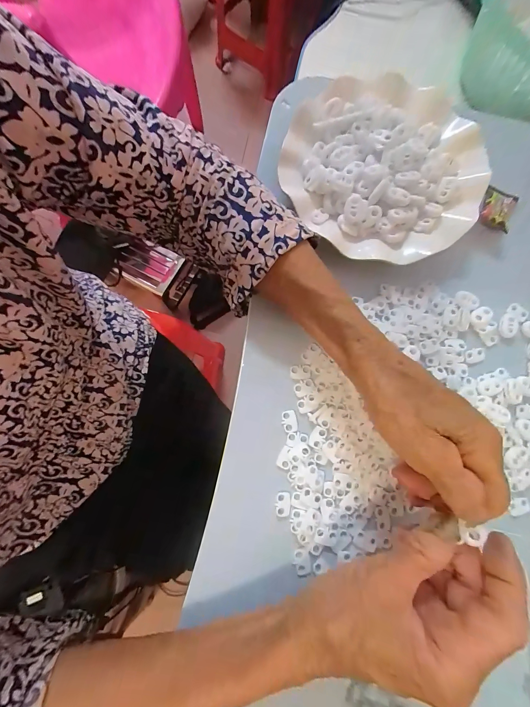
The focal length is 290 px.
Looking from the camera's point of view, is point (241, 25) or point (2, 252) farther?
point (241, 25)

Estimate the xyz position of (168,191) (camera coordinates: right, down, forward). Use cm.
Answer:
(-7.3, -12.3, 22.0)

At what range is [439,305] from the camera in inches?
10.53

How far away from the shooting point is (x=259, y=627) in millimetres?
184

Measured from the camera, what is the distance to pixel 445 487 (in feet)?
0.545

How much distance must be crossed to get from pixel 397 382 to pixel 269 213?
15.3 centimetres

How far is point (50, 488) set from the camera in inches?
11.66

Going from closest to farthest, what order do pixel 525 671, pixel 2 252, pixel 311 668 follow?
1. pixel 311 668
2. pixel 2 252
3. pixel 525 671

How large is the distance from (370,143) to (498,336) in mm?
213

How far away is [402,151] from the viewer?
259 millimetres

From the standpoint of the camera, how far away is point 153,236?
28.5cm

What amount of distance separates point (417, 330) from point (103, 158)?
0.270 m

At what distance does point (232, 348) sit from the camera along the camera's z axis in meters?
1.015

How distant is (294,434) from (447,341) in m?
0.163

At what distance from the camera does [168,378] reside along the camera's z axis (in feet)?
1.292

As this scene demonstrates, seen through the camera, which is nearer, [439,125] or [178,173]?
[178,173]

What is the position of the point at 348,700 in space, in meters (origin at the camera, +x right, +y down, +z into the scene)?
(0.061, 0.255, 0.213)

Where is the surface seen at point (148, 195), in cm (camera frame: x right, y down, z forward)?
(-8.7, -11.8, 21.7)

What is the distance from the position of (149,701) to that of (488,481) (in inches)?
9.30

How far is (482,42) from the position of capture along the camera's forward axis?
41.6 cm

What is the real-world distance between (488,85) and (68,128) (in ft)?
1.607

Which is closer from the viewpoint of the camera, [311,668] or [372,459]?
[311,668]

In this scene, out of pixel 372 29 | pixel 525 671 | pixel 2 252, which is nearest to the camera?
pixel 2 252
